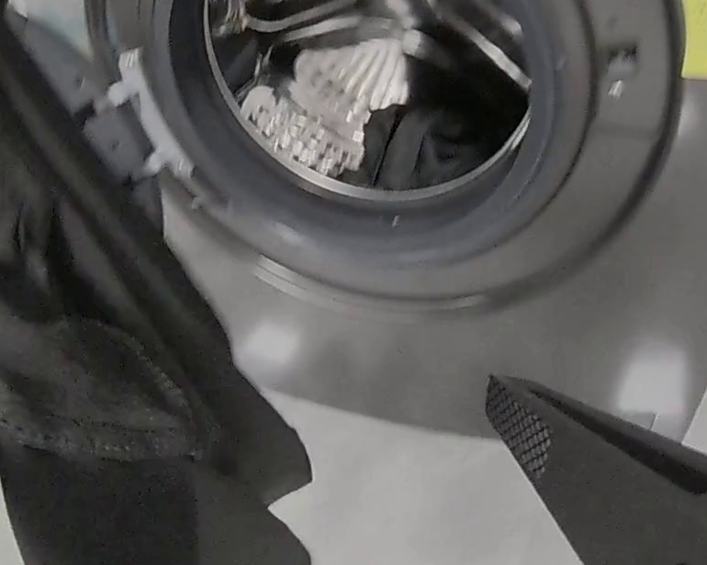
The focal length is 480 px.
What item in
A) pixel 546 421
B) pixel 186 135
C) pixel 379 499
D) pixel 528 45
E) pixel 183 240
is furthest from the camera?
pixel 379 499

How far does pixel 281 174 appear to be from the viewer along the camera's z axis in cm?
47.2

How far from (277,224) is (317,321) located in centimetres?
13.1

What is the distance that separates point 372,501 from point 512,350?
264 millimetres

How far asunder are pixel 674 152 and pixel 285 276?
1.181ft

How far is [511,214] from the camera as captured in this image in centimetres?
35.0

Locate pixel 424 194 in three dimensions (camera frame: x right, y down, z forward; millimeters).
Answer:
(68, -79, 447)

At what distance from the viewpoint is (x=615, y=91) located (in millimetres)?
262

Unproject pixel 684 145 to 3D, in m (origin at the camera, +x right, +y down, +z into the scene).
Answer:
(0.208, -0.070, 0.266)

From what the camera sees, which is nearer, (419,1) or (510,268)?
(510,268)

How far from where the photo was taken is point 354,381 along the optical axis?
1.953 ft

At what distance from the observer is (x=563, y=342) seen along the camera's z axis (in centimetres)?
42.4

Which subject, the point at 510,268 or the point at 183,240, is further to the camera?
the point at 183,240

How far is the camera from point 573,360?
1.438 ft

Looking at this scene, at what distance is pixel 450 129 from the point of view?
18.50 inches

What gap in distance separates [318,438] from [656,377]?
41.5cm

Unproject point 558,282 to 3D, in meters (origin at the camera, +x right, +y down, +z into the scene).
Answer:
(0.161, 0.005, 0.379)

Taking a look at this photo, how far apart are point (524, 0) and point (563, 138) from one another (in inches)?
3.68

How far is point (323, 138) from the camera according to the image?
594 millimetres

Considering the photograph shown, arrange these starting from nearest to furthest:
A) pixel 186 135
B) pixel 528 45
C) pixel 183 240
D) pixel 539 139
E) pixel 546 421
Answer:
1. pixel 546 421
2. pixel 528 45
3. pixel 539 139
4. pixel 186 135
5. pixel 183 240

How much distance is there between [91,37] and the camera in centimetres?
34.9

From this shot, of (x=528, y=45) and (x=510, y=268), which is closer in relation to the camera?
(x=528, y=45)

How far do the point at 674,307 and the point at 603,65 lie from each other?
0.678ft
